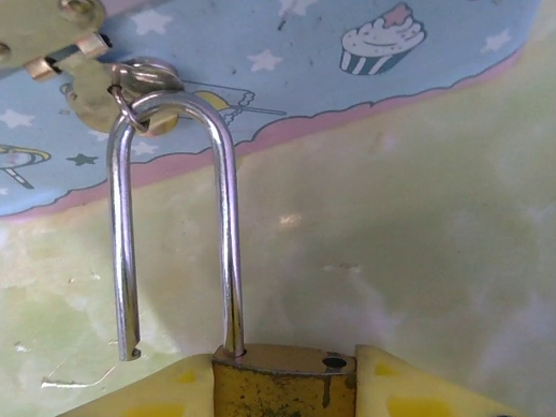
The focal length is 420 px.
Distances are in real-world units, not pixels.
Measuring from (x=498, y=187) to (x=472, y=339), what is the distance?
3.5cm

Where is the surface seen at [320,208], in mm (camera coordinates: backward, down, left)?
(-109, 0, -11)

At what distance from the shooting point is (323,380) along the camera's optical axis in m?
0.076

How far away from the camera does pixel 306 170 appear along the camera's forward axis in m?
0.112

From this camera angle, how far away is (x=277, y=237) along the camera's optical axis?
0.110 metres

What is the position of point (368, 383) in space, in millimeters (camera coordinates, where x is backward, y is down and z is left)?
(-75, 32, -16)

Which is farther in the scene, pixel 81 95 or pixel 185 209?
pixel 185 209

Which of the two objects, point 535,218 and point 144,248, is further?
point 144,248

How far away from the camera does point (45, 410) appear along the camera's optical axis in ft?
0.393

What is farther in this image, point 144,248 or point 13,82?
point 144,248

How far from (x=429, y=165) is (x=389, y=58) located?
0.097ft

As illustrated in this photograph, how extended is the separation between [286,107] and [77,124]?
4.6 centimetres

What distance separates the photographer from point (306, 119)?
106 mm

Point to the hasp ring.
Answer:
(140, 82)

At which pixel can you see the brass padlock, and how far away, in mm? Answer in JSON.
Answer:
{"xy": [280, 396], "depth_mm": 77}

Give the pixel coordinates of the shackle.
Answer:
(225,223)

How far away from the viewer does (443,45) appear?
86mm

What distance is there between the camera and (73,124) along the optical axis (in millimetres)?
89

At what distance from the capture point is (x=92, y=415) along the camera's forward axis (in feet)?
0.218
